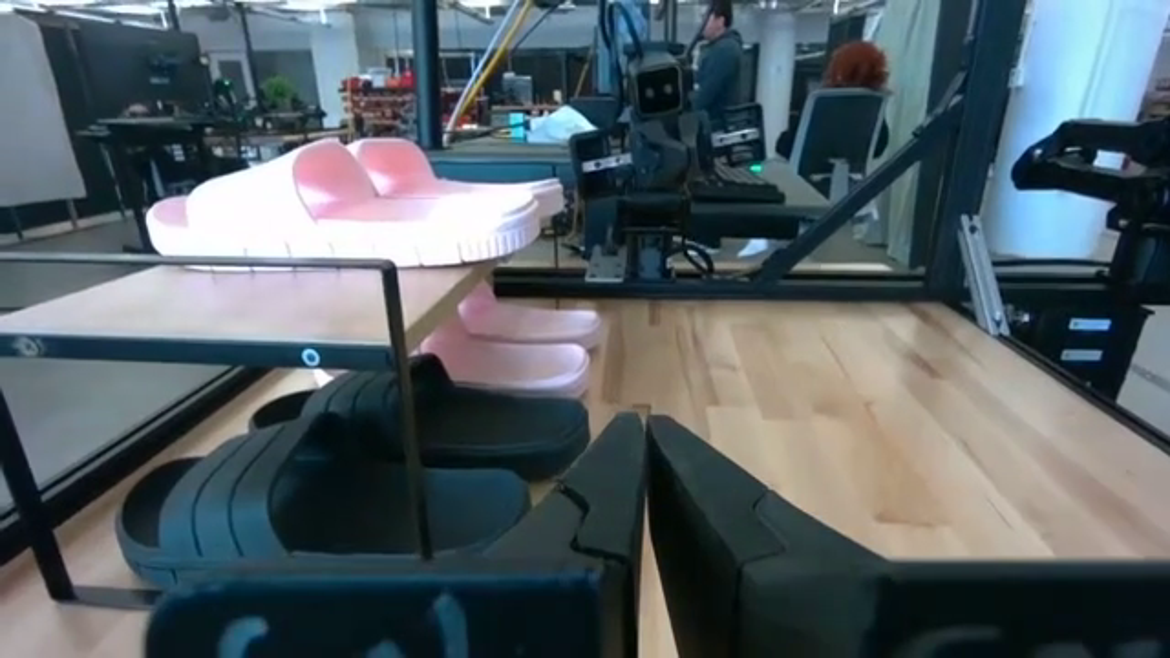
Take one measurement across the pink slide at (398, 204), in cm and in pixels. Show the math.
True size ~ 20.5 cm
Opposite edges: (191, 195), (535, 211)
Size in pixels = sqrt((535 - 191)**2 + (211 - 195)**2) = 344 px
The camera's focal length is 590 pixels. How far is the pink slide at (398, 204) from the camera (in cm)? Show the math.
Depth = focal length * true size / size in pixels = 590 * 20.5 / 344 = 35.2 cm
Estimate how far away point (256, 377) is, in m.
0.52
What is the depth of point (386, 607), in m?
0.04
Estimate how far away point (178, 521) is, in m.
0.30
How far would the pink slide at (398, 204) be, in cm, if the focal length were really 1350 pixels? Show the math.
Depth = focal length * true size / size in pixels = 1350 * 20.5 / 344 = 80.5 cm
